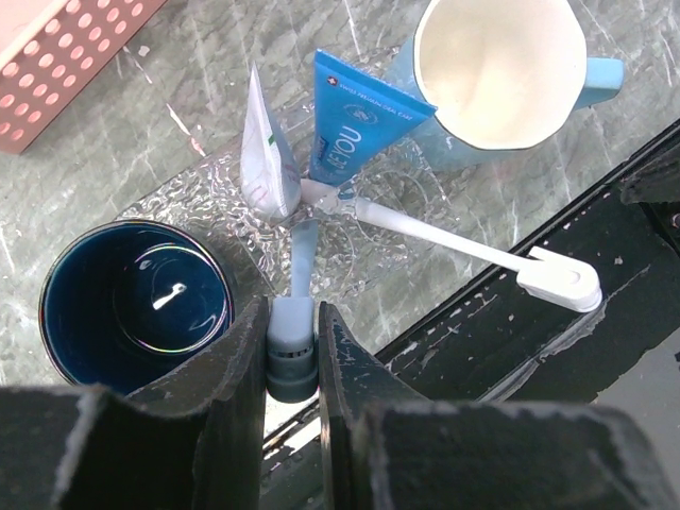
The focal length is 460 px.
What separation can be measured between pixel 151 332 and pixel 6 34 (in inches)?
8.27

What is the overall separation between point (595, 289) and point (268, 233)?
0.20 metres

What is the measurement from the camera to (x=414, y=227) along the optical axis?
22.9 cm

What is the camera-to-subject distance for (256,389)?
92 mm

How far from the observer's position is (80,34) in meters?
0.24

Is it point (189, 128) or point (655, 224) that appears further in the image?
point (655, 224)

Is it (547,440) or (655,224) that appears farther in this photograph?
(655,224)

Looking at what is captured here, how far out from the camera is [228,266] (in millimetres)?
300

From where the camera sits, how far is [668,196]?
0.12m

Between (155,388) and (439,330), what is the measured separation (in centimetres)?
26.9

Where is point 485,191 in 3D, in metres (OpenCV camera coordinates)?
(0.102, -0.045, 0.330)

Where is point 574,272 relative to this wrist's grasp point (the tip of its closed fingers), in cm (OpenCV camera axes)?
(10.3, -1.2, 3.0)

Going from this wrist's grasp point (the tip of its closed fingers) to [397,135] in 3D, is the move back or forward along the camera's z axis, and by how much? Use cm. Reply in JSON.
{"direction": "forward", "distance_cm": 3.4}

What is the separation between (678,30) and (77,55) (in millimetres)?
419

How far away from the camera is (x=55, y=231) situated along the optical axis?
285 millimetres

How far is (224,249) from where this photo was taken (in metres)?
0.30

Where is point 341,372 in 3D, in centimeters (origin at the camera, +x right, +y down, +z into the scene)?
(0.0, 2.2, 8.7)

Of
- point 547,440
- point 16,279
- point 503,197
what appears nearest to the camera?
point 547,440

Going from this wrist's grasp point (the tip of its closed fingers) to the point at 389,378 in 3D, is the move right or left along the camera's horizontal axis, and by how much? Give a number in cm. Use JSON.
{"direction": "right", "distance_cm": 2.3}

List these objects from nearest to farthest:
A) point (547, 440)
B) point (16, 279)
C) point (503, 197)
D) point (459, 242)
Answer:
point (547, 440), point (459, 242), point (16, 279), point (503, 197)

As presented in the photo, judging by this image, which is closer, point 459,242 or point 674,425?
point 459,242

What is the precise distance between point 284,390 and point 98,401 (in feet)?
0.30

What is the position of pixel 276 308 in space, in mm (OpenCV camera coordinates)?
(-19, 16, 133)

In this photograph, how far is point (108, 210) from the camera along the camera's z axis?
0.951 ft

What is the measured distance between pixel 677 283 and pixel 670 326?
3.3 centimetres

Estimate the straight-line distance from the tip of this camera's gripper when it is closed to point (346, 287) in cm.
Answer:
16.7

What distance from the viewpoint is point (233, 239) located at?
0.991 ft
